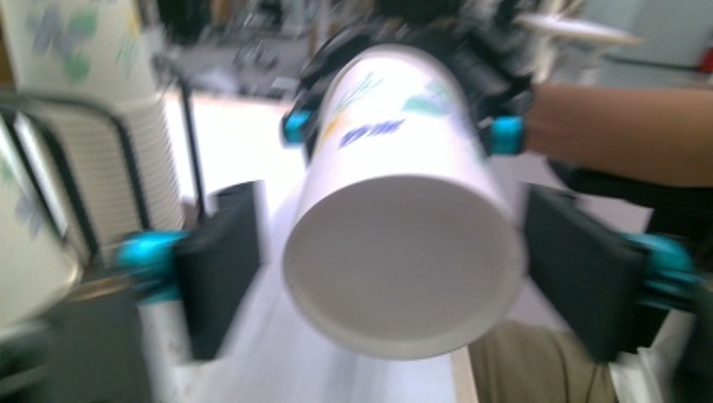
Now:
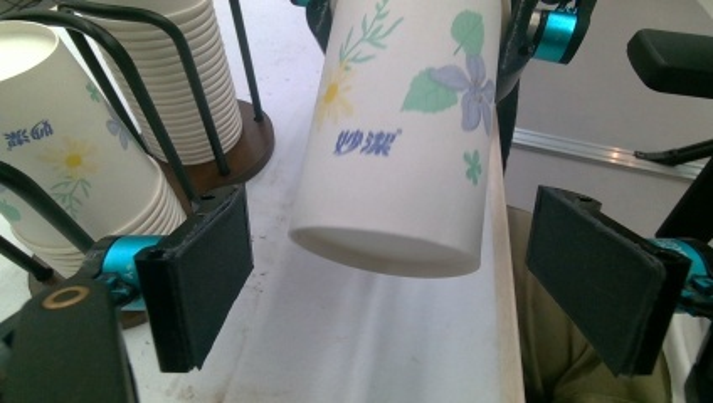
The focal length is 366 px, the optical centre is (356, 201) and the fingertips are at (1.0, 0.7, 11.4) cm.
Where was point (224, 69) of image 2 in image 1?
[170, 171]
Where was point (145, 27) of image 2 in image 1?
[91, 123]
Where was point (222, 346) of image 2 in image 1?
out of view
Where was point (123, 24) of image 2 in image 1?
[70, 119]
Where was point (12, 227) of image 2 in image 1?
out of view
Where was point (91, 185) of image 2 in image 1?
out of view
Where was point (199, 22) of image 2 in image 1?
[148, 121]
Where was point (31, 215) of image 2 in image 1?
out of view
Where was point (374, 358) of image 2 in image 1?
out of view
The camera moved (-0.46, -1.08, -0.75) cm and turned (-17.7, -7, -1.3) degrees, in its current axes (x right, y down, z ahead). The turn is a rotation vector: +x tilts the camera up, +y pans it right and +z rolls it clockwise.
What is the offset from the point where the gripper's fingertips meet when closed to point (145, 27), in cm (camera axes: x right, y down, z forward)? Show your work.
In image 1: (91, 123)
Lens distortion: small
Corrected for the turn = (91, 123) rotated by (17.7, 7, 1.3) degrees = (131, -2)
Disparity in y = -2 − 27 = -29 px
Pixels from centre = -2 − 201 = -203 px
Depth = (focal length × move down − pixels from centre × move ahead) / disparity = (366 × (-1.08) − (-203) × (-0.75)) / (-29) = (-395.28 − 152.25) / (-29) = -547.53 / (-29) = 18.9 cm
Right of the camera ≈ -11.0 cm
Down from the camera ≈ -9.1 cm
From the fingertips = (right, down, depth) − fingertips = (-11.0, -9.1, 18.9) − (1.0, 0.7, 11.4) = (-12.0, -9.8, 7.5) cm
If I closed now, would that point be between the fingertips? no
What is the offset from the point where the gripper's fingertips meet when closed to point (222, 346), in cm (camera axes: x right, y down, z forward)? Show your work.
In image 1: out of view, so can't triangulate
Estimated depth ≈ 20.0 cm
Right of the camera = (x − centre x) × depth / focal length = (222 − 356) × 20.0 / 366 = -7.3 cm
Down from the camera = (y − centre y) × depth / focal length = (346 − 201) × 20.0 / 366 = 7.9 cm
From the fingertips = (right, down, depth) − fingertips = (-7.3, 7.9, 20.0) − (1.0, 0.7, 11.4) = (-8.3, 7.2, 8.6) cm
If I closed now, would that point be between the fingertips? no
